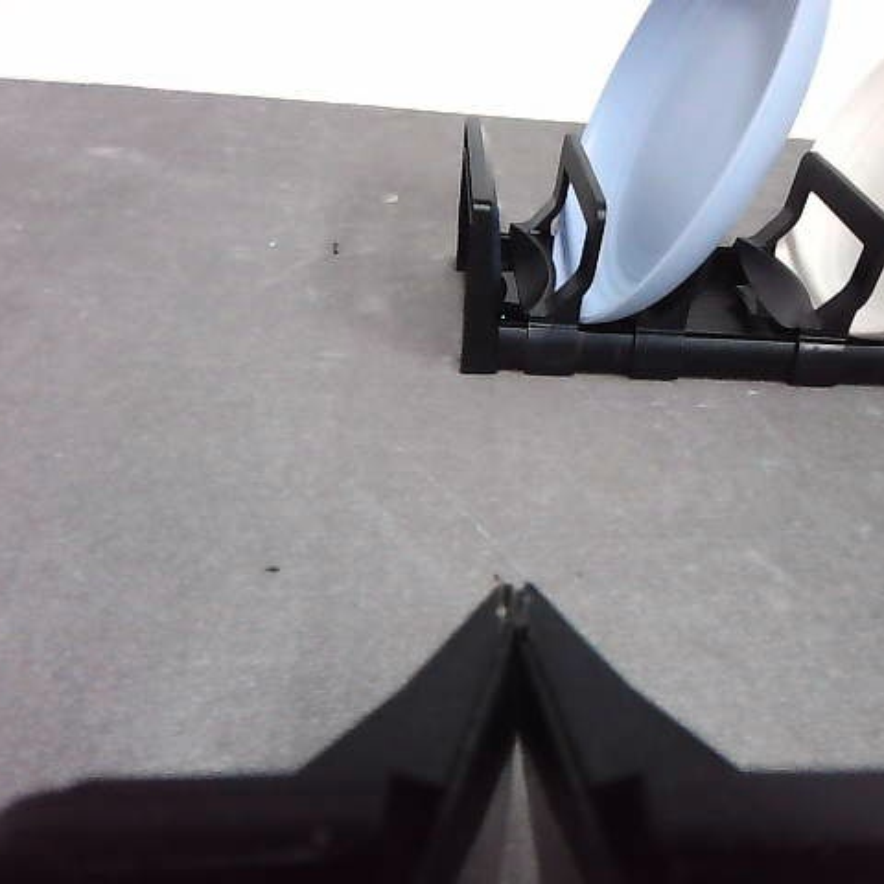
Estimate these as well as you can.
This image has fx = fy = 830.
Question: On which side should I place a label so it stays clear of the rack near x=732, y=295, left or right?
Options: right | left
Answer: left

Question: Is the rack near x=732, y=295 more or less of a hazard to an arm working on the right side of the view than to one on the left?
Options: more | less
Answer: more

